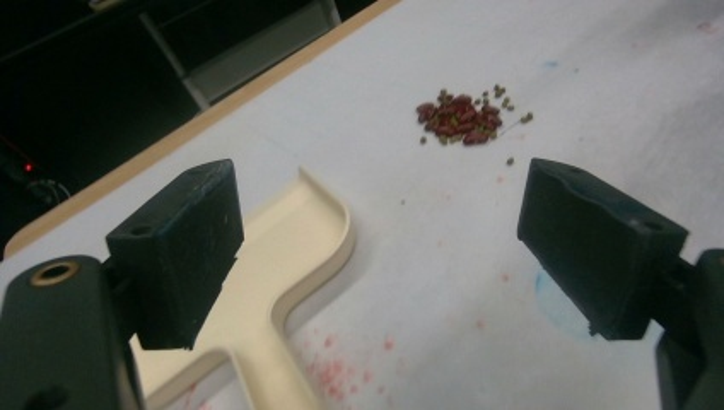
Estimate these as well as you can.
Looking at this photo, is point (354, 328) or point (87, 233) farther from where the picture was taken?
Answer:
Point (87, 233).
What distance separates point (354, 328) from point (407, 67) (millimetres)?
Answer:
279 mm.
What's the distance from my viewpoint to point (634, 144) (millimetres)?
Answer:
223 mm.
